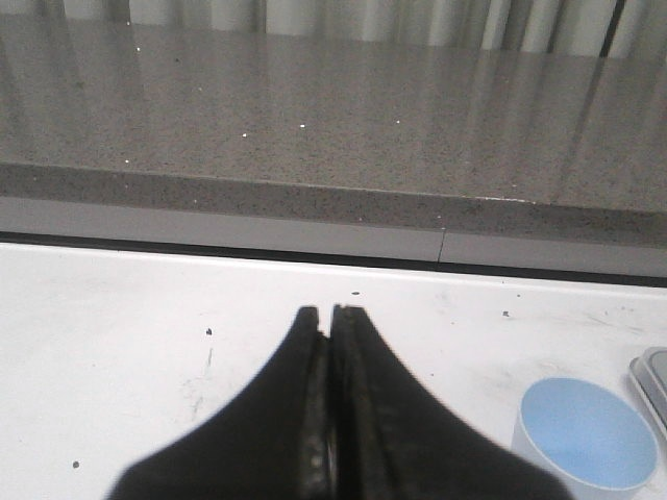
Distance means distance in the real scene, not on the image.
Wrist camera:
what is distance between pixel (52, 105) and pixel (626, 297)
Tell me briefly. Around 694 mm.
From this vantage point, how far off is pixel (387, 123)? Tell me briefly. About 651 mm from the camera.
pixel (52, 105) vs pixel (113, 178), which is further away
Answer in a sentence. That's pixel (52, 105).
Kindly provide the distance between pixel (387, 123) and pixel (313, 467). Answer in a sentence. It's about 614 mm.
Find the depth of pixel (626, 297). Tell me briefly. Maybe 533 mm.
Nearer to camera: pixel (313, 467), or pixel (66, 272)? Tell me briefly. Closer: pixel (313, 467)
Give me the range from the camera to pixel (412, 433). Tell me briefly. Somewhere near 69 mm.
